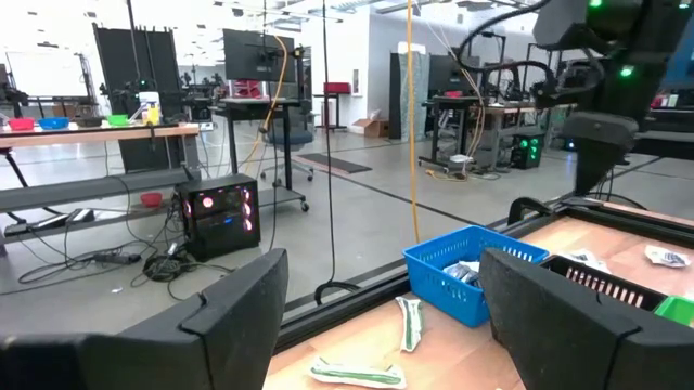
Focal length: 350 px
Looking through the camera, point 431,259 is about 0.4 metres away.
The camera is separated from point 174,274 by 1.8 metres.
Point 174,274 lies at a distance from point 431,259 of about 1.7 metres.
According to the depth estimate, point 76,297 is 1.6 metres from the camera.
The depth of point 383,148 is 4.5 metres.
